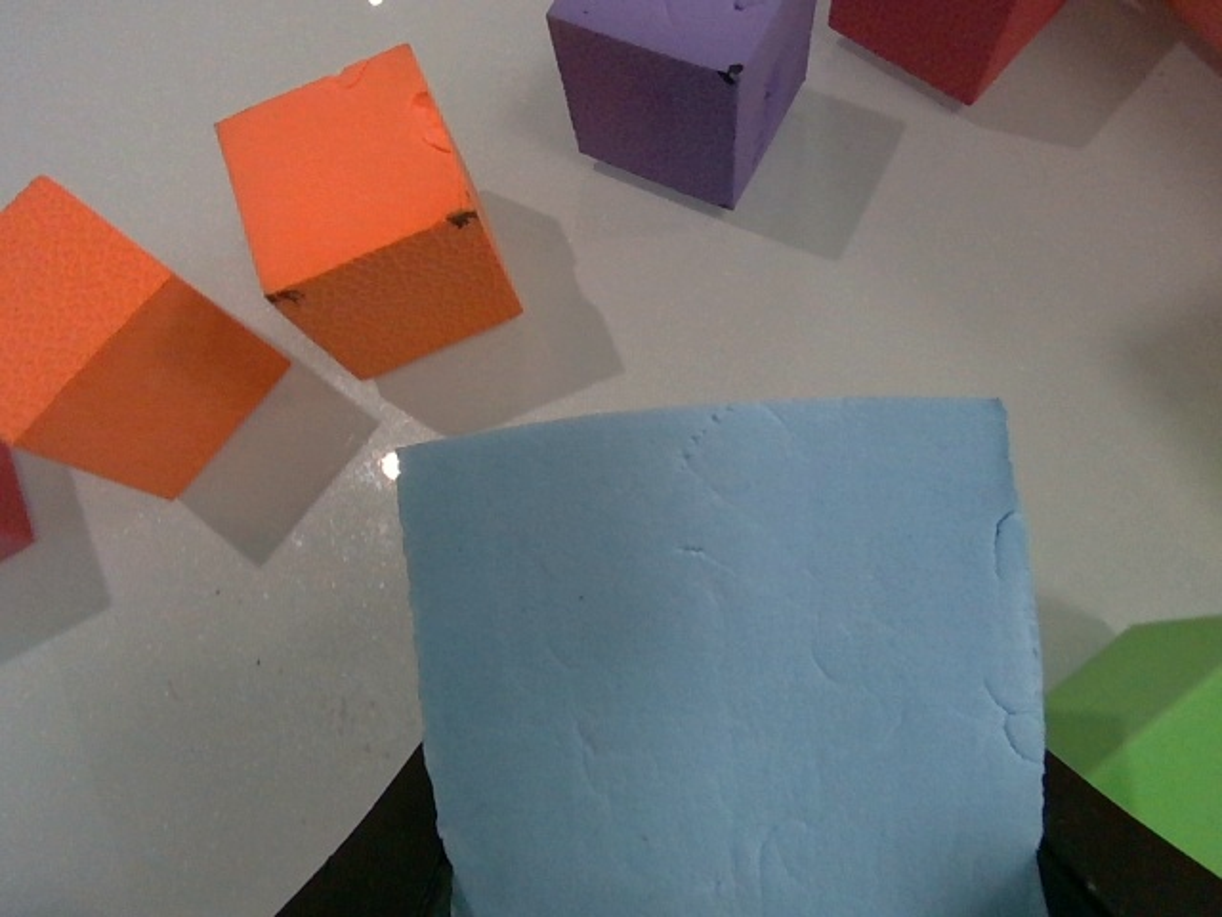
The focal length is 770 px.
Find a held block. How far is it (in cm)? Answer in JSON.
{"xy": [726, 648], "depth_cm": 6.6}
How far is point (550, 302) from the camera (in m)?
0.25
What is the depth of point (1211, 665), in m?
0.15
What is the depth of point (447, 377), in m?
0.25
